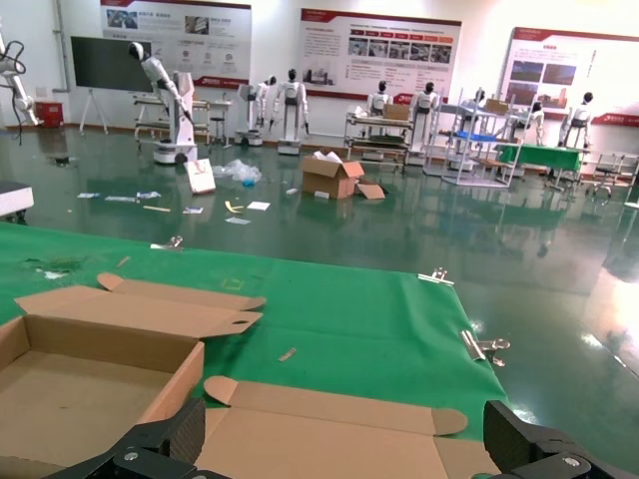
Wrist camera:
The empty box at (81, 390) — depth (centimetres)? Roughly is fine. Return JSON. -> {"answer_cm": 45}
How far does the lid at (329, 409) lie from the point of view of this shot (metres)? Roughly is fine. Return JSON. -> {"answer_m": 0.46}
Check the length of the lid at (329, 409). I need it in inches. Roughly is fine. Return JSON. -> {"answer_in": 12}
